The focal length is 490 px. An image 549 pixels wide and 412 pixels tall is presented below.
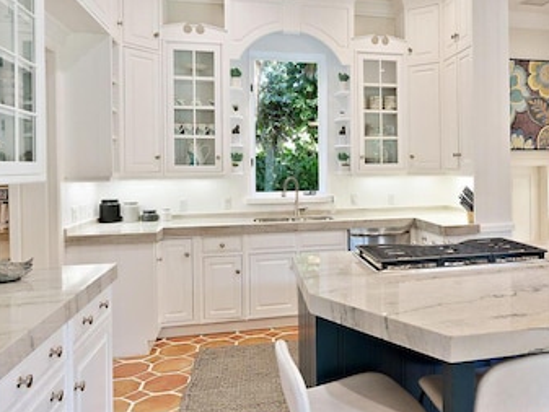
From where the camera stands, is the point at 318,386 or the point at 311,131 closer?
the point at 318,386

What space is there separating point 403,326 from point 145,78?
345cm

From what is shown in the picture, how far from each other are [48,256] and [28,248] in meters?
0.13

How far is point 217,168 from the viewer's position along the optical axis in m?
4.35

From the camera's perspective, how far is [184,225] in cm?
413

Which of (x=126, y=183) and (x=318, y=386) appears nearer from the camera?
(x=318, y=386)

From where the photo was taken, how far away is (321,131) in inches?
188

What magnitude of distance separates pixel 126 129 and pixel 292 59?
5.36 ft

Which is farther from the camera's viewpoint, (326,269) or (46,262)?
(46,262)

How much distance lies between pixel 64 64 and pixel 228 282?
2.03m

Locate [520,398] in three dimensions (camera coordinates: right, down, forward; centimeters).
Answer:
(72, 56, 135)

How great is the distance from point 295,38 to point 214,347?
9.31 feet

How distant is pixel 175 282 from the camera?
4.10 metres

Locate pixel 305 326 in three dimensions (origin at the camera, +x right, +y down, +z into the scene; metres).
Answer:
(0.15, 0.53, 2.21)

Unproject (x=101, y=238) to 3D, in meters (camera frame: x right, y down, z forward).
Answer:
(-1.16, 0.21, 3.75)

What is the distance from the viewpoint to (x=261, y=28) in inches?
166

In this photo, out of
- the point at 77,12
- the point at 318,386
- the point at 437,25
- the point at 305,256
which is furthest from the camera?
the point at 437,25

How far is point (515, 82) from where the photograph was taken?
4.60 m

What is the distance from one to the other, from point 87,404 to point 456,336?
1676 mm

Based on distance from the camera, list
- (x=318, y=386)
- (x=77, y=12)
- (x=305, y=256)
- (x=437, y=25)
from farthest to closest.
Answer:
(x=437, y=25)
(x=77, y=12)
(x=305, y=256)
(x=318, y=386)

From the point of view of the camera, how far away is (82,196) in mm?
4249

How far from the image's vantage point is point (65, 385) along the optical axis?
2005mm

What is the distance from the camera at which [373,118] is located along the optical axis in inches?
174
